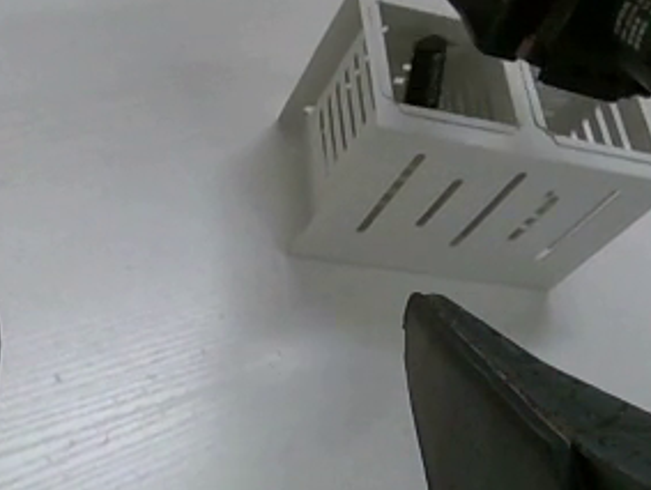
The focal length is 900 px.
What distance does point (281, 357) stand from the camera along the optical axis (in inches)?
20.04

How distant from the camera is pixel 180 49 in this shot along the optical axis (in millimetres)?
605

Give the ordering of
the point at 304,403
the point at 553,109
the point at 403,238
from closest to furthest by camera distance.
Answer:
the point at 304,403, the point at 403,238, the point at 553,109

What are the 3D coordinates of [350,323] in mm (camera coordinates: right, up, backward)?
(14, -46, -540)

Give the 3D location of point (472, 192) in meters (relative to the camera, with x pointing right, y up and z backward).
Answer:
(0.079, 0.029, -0.500)

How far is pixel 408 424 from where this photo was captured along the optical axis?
51.8cm

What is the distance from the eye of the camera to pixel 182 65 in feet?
1.961

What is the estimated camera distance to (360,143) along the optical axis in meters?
0.478

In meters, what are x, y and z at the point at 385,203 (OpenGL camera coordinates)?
(0.032, 0.023, -0.503)

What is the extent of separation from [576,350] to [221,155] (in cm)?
25.9

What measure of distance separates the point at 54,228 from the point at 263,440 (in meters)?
0.164

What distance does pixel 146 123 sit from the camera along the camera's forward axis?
0.560m

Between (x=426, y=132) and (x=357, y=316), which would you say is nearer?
(x=426, y=132)

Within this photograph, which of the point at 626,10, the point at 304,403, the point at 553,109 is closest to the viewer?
the point at 626,10

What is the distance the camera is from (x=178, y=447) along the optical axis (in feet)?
1.499

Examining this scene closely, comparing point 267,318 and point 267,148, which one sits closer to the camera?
point 267,318

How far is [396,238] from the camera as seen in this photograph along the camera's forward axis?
536mm

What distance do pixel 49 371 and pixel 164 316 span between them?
0.235 ft

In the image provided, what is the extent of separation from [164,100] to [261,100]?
0.069 metres

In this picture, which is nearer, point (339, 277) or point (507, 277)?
point (339, 277)

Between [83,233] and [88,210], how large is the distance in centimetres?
1.7

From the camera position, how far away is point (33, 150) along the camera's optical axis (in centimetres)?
51.6

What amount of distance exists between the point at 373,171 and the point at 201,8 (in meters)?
0.234
